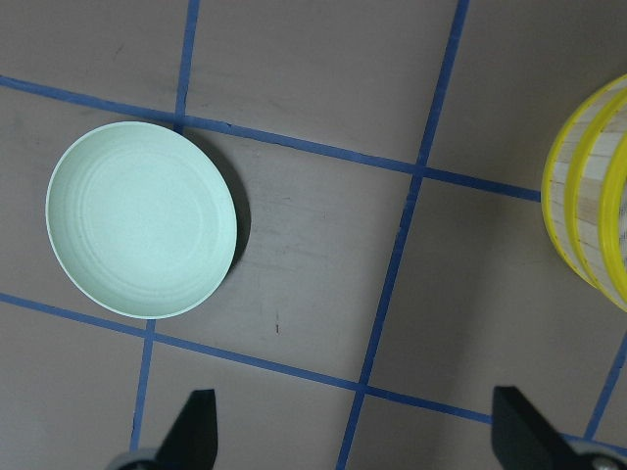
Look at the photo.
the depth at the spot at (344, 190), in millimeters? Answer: Roughly 447 millimeters
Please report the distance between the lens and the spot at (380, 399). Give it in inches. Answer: Roughly 19.2 inches
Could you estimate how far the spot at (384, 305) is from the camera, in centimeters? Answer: Roughly 46.6 centimeters
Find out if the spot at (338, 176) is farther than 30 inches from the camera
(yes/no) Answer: No
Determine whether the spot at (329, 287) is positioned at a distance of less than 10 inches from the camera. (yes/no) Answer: No
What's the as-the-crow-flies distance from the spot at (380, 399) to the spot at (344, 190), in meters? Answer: Roughly 0.230 meters
